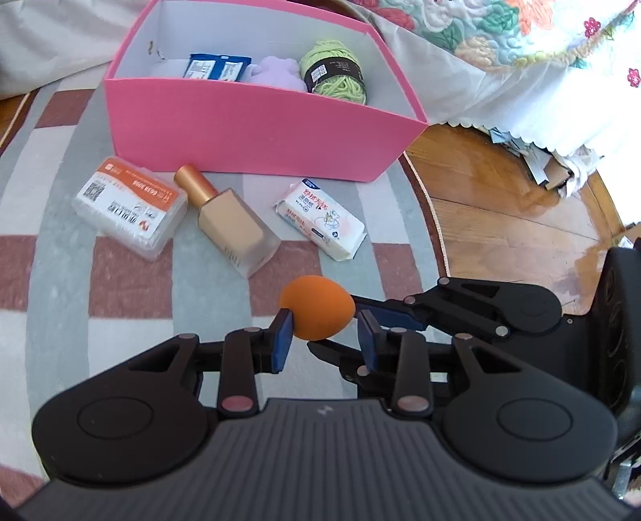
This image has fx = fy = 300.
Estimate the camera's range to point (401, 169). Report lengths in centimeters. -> about 39.9 centimeters
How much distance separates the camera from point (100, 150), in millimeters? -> about 226 millimeters
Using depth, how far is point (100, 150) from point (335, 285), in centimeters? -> about 26.6 centimeters
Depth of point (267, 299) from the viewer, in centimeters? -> about 24.2 centimeters
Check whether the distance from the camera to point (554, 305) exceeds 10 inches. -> nope
